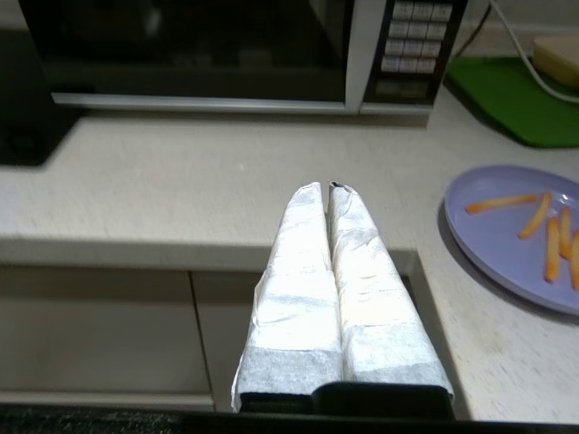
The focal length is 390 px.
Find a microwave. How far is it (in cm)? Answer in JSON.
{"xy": [257, 56], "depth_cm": 45.2}
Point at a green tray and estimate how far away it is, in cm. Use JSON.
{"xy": [490, 82], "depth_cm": 63.5}
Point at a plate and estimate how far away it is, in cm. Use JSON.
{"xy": [506, 257], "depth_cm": 36.3}
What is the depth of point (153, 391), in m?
0.603
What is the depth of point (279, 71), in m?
0.463
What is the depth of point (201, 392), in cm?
60.2
